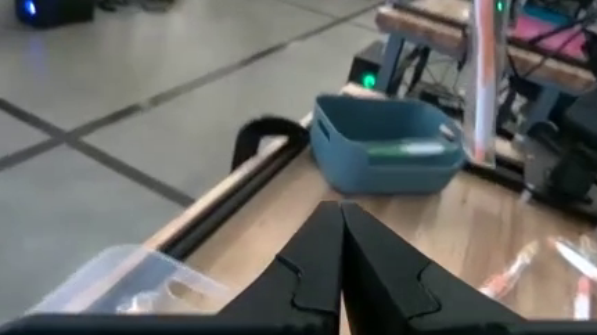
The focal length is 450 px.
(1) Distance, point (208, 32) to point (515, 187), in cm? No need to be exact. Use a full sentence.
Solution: Measured in 3D, the distance from point (208, 32) to point (515, 187) is 346 cm.
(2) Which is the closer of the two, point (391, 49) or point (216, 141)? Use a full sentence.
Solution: Comparing point (391, 49) and point (216, 141), the smaller distance from the camera belongs to point (391, 49).
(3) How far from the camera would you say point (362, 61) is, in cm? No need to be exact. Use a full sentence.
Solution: From where the picture was taken, point (362, 61) is about 224 cm away.
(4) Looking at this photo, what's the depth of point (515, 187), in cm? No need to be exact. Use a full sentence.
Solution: The camera sees point (515, 187) at a depth of 67 cm.
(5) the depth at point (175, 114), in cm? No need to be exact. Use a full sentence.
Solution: The distance between the lens and point (175, 114) is 248 cm.
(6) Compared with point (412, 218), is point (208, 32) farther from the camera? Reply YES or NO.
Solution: YES
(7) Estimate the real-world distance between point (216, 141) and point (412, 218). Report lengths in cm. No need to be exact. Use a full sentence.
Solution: The actual distance between point (216, 141) and point (412, 218) is close to 186 cm.
